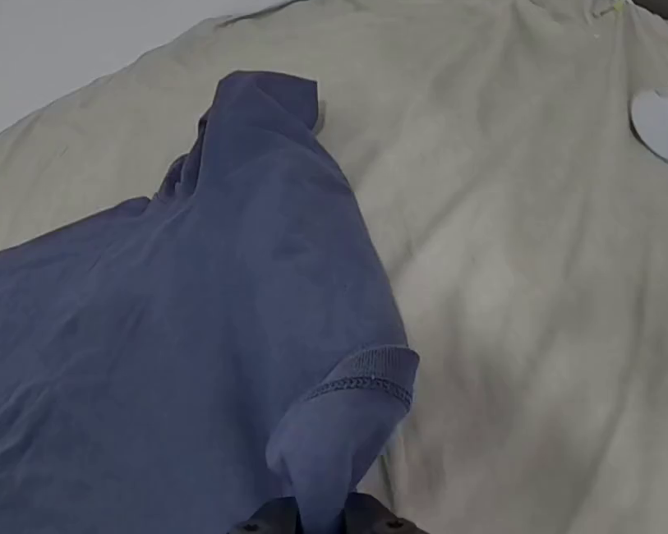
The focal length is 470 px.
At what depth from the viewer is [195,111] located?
499 millimetres

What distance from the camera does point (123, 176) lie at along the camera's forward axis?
0.438m

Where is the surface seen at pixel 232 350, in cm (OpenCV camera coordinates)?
(-5.3, 4.3, 23.7)

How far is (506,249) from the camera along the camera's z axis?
0.847ft

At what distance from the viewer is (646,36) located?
0.366m

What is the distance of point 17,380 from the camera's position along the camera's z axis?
0.860ft

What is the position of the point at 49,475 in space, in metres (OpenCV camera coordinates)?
(-0.161, 0.115, 0.214)

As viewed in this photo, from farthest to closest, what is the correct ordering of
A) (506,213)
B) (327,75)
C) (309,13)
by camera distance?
(309,13) > (327,75) > (506,213)

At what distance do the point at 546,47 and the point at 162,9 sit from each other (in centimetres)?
81.8

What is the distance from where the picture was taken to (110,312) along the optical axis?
0.281 meters

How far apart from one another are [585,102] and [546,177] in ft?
0.351

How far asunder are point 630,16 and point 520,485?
0.491 meters

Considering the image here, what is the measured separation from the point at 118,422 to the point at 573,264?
0.877 feet

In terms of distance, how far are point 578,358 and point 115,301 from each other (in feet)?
0.906

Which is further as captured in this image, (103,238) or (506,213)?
(103,238)

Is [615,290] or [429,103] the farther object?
[429,103]

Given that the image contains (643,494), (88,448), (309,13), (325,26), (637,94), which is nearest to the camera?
(643,494)

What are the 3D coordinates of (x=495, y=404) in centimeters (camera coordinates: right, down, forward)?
(7.5, 6.3, 20.2)

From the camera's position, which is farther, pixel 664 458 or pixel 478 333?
pixel 478 333

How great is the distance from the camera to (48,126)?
2.270ft

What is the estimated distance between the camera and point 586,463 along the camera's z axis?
0.561 ft

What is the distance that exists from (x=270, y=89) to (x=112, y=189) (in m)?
0.195

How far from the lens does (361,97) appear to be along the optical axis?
415 millimetres
